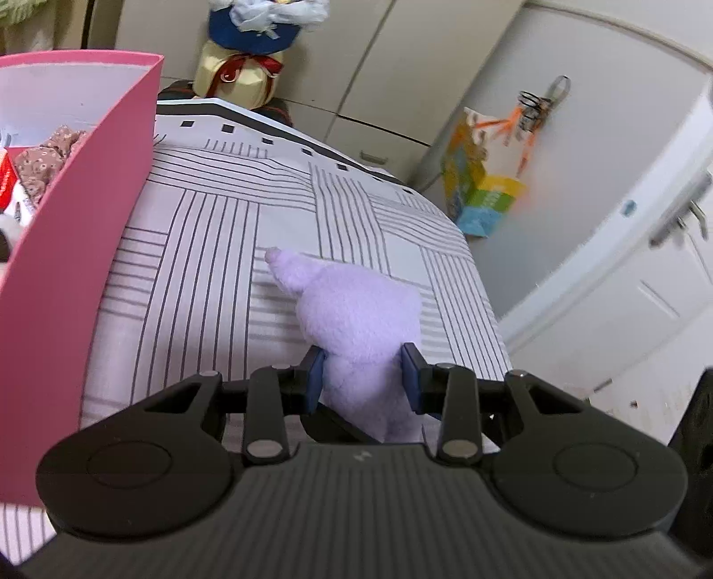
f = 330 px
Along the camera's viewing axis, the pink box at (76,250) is 118 millimeters out.
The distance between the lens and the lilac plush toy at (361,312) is 149 millimeters.
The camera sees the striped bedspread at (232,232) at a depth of 260 millimeters.
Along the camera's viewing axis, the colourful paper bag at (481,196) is 657 millimeters out.
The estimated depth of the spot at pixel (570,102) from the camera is 560 millimeters.
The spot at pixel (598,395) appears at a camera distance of 1147 millimeters.
